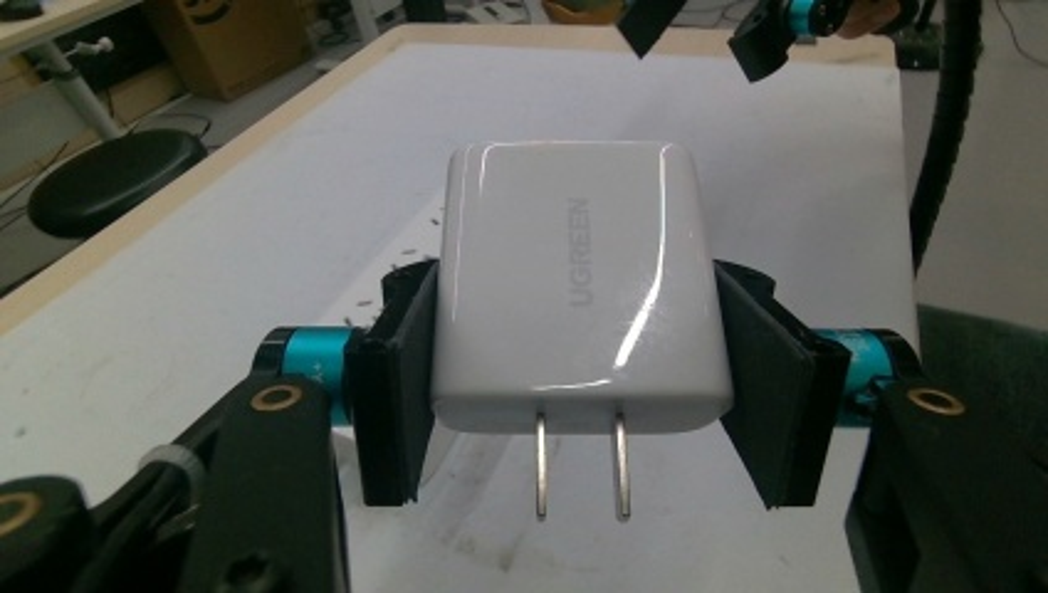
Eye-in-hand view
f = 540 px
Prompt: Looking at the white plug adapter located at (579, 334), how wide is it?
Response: 1.9 inches.

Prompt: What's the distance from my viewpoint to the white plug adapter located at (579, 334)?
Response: 3.5 inches.

